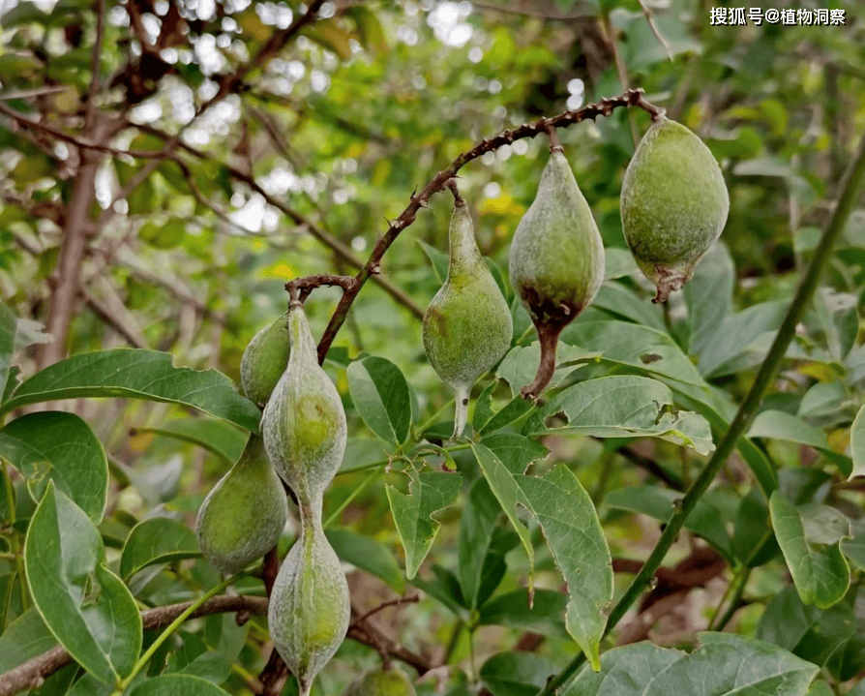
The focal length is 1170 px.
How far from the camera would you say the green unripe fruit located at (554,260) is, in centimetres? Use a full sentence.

In camera coordinates, the green unripe fruit located at (554,260) has a depth of 31.8 centimetres.

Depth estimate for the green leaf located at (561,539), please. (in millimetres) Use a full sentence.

The distance from the camera to the green leaf located at (561,539) is 327 millimetres.

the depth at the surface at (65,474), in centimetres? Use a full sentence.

The distance from the camera to the surface at (65,474) is 37.5 centimetres.

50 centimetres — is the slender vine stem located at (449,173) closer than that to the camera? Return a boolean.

True

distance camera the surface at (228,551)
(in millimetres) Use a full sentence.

From the viewpoint of this photo, the surface at (228,551) is 344 millimetres away.

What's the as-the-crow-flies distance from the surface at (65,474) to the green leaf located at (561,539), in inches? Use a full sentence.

The straight-line distance between the surface at (65,474) and the green leaf located at (561,539) is 6.4 inches.

